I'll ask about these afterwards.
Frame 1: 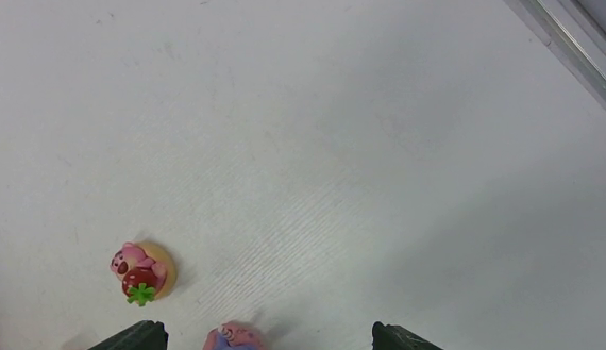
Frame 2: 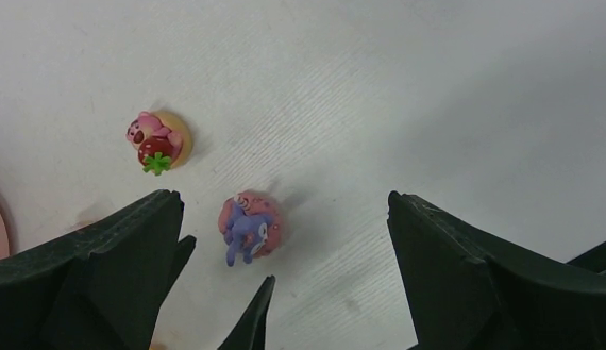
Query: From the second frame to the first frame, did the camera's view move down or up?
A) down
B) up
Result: B) up
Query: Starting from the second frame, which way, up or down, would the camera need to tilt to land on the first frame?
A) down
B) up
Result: B) up
